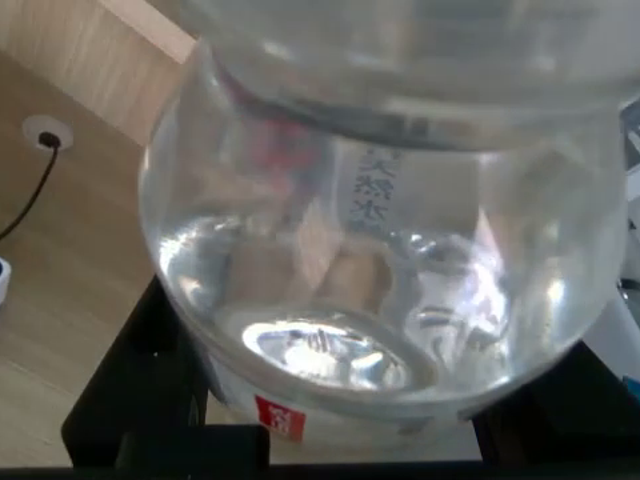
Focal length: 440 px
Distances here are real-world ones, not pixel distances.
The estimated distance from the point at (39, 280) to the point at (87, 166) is 0.173 m.
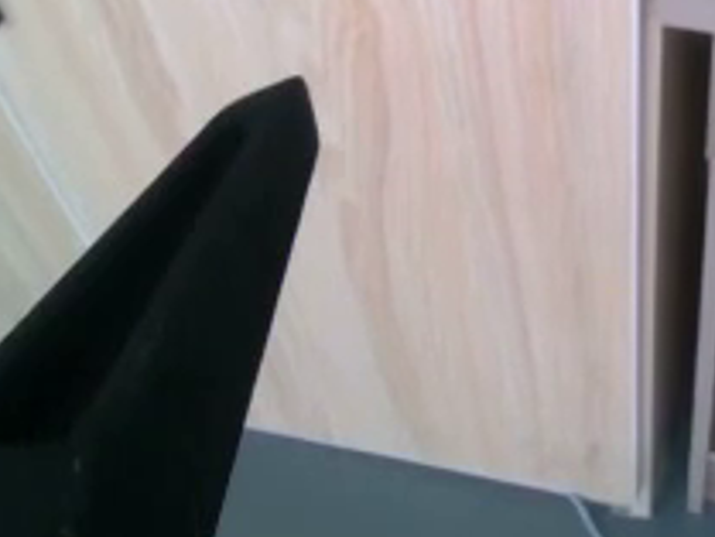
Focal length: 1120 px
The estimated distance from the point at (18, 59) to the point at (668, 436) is 0.622 m.
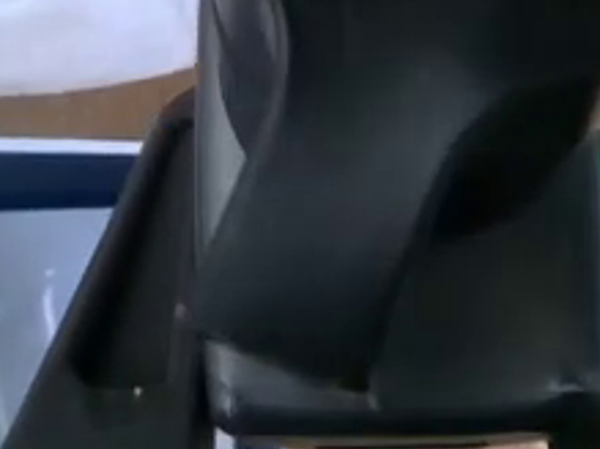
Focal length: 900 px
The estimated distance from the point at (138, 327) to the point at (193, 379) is 0.010 m.
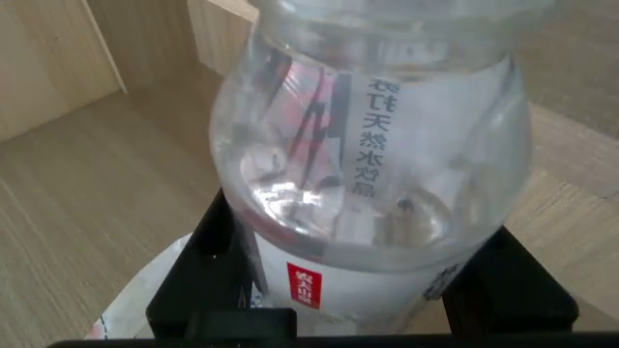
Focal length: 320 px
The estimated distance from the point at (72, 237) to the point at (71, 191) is 0.070 m.
